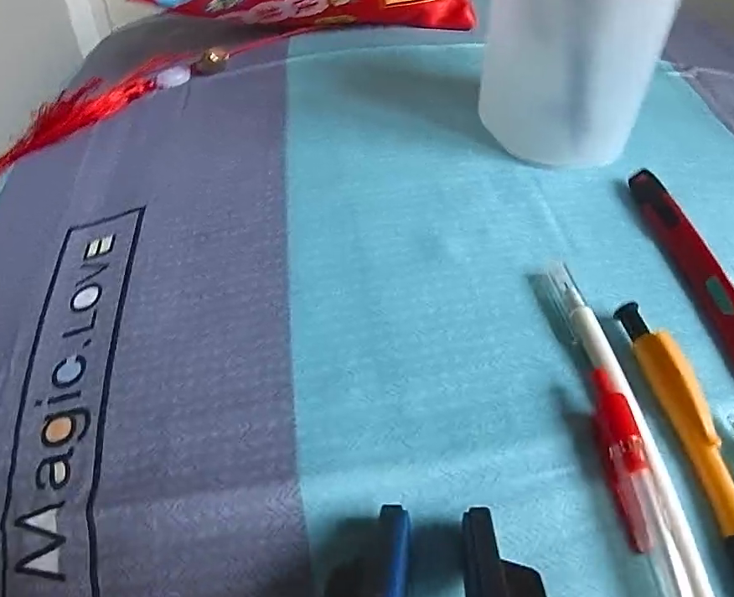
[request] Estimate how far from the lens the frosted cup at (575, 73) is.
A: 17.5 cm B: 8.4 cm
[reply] A
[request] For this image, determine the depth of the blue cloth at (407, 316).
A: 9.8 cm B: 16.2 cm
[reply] B
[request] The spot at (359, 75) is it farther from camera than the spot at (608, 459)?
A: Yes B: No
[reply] A
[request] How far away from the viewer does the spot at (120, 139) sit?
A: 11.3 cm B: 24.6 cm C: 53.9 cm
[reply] B
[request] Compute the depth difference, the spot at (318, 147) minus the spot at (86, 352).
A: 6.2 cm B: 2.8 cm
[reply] A
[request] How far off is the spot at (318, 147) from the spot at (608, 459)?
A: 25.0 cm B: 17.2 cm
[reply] B
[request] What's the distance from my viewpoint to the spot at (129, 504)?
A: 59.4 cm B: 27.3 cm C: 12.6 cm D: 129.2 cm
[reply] C
